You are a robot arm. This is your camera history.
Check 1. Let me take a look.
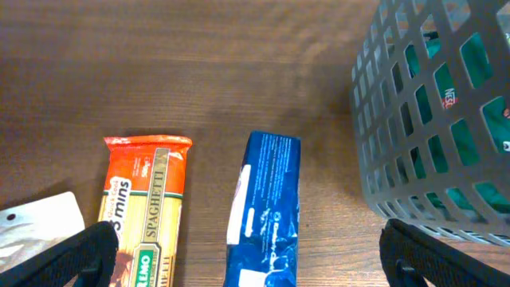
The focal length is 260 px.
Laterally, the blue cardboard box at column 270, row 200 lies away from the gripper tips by 1.4 cm to the right.
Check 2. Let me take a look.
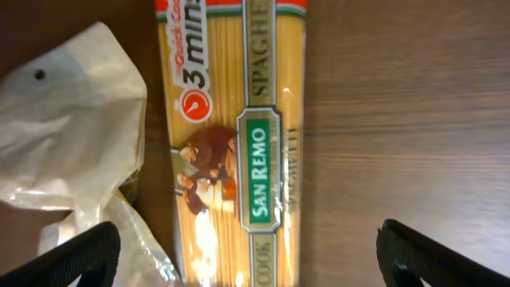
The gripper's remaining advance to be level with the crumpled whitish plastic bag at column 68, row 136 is 8.2 cm.
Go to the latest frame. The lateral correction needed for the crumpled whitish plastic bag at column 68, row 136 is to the left.
